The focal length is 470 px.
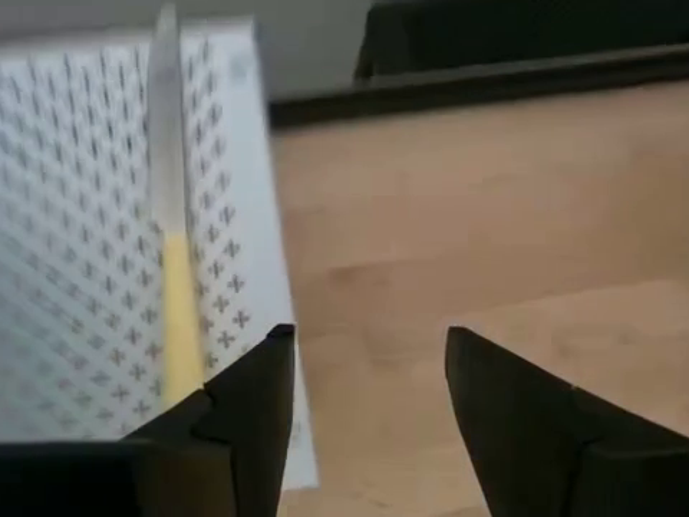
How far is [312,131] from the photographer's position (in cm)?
34.6

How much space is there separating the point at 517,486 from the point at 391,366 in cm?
26.6

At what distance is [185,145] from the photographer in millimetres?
202

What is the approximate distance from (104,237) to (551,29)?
35.1cm

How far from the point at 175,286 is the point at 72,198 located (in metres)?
0.060

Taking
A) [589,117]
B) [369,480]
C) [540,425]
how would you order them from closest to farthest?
[540,425]
[369,480]
[589,117]

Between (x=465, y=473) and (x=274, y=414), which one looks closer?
(x=274, y=414)

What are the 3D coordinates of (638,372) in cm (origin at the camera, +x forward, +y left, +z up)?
(35.1, -21.8, -8.5)

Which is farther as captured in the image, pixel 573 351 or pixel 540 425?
pixel 573 351

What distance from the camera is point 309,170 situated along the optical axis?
344mm

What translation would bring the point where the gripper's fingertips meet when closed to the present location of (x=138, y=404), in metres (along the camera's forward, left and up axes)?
(0.083, 0.093, -0.042)

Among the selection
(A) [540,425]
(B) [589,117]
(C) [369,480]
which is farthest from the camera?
(B) [589,117]

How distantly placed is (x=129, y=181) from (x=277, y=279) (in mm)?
77

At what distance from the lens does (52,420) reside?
0.189 meters

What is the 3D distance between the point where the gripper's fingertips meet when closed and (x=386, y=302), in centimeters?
23.3

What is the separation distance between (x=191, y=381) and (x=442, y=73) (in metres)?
0.284

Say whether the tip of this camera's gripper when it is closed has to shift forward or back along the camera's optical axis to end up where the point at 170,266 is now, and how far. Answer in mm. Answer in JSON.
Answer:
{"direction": "forward", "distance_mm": 83}

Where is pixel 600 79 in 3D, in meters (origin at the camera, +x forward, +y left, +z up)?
(0.364, -0.197, 0.137)

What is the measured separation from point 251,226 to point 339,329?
0.154 meters

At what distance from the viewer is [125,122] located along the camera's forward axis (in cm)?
20.0

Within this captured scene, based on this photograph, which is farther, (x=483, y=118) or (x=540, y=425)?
(x=483, y=118)

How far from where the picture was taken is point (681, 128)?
1.207 ft

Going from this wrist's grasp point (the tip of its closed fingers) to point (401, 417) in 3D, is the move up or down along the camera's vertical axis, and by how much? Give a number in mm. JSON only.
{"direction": "down", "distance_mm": 94}

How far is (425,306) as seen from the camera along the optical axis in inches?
13.49

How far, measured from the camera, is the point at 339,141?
0.348 m

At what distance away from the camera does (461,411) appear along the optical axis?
0.320 feet

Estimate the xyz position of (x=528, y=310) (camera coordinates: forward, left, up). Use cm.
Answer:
(34.8, -13.6, -3.9)
